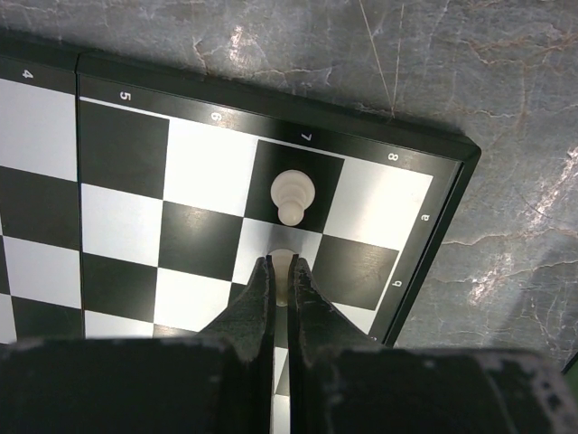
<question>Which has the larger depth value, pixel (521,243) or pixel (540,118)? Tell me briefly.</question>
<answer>Seen from the camera, of pixel (521,243) and pixel (540,118) the further one is pixel (521,243).</answer>
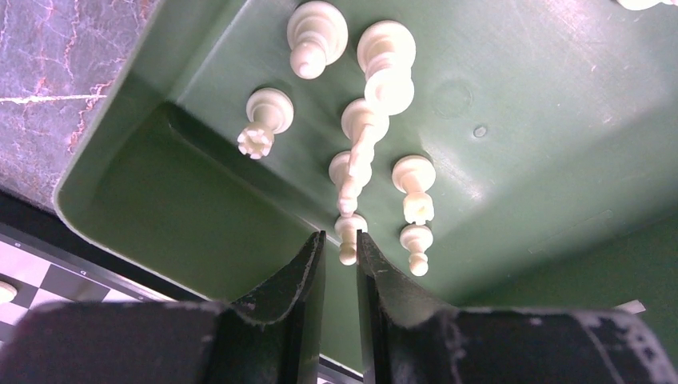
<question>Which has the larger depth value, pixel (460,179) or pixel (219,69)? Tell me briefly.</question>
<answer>Seen from the camera, of pixel (460,179) and pixel (219,69) the further one is pixel (460,179).</answer>
